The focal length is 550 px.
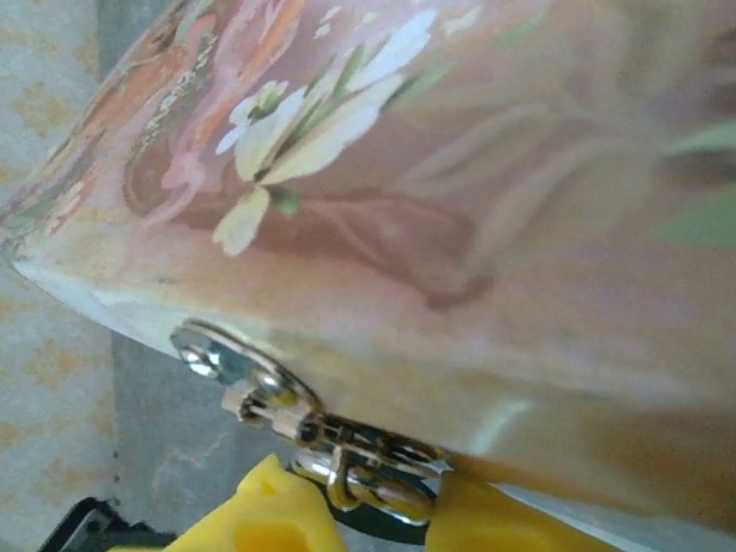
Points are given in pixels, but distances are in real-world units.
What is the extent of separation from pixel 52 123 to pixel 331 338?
0.689m

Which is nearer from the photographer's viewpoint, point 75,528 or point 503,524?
point 503,524

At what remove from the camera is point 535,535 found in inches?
2.59

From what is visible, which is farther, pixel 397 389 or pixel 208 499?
pixel 208 499

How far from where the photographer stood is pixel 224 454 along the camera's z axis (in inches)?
16.34

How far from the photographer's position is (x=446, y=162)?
6.7 cm

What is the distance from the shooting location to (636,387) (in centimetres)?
4.4

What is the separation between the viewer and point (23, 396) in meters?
0.626

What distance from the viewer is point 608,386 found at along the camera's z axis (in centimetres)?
4.5

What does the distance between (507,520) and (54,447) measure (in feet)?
2.353

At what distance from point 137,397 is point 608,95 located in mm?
563

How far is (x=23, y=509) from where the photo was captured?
632 millimetres

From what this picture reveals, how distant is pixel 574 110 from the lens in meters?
0.061

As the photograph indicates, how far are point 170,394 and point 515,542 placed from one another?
1.518 ft

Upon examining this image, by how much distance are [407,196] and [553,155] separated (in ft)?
0.059

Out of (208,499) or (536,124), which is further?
(208,499)

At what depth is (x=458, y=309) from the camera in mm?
56

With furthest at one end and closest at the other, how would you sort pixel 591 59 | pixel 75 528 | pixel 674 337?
pixel 75 528 → pixel 591 59 → pixel 674 337

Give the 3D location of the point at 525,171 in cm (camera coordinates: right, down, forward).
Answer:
(1.7, -1.2, 6.0)

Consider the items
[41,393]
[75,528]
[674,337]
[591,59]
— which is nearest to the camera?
[674,337]

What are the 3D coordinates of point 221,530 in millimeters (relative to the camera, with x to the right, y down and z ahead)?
(-19, 32, 70)

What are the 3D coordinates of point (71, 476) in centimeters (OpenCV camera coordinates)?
(-35.5, 24.0, 66.3)

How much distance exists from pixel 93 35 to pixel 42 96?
0.094 metres
